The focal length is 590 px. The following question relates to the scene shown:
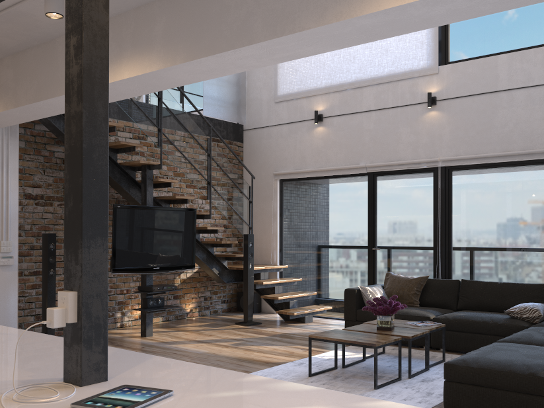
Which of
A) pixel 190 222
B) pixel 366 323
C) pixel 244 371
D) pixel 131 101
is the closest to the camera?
pixel 244 371

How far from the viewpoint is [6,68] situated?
196 inches

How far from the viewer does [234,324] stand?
777 cm

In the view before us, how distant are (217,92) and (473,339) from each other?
205 inches

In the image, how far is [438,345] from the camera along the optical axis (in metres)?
5.90

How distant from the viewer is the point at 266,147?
909cm

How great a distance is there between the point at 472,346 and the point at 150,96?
4391 mm

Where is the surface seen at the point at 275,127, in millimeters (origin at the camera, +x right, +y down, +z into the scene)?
(62, -1164, 8987)

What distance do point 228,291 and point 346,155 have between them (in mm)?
2787

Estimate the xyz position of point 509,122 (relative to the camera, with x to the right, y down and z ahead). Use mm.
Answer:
(2750, -938, 6770)

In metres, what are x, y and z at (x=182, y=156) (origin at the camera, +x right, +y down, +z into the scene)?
(-1.07, -0.57, 7.10)

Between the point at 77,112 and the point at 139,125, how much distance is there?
4.87 m

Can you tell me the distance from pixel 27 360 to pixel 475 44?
6.50 meters

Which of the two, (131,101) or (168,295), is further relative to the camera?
(168,295)

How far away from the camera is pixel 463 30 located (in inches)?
286

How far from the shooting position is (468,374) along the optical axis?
3701 mm

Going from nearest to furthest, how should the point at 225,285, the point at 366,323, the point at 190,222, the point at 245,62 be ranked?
the point at 245,62, the point at 366,323, the point at 190,222, the point at 225,285

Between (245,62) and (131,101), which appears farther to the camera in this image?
(131,101)

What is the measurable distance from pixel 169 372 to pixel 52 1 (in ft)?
8.25

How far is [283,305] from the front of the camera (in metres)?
8.16

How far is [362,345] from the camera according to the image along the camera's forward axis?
4.49 meters

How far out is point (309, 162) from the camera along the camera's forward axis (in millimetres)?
8555
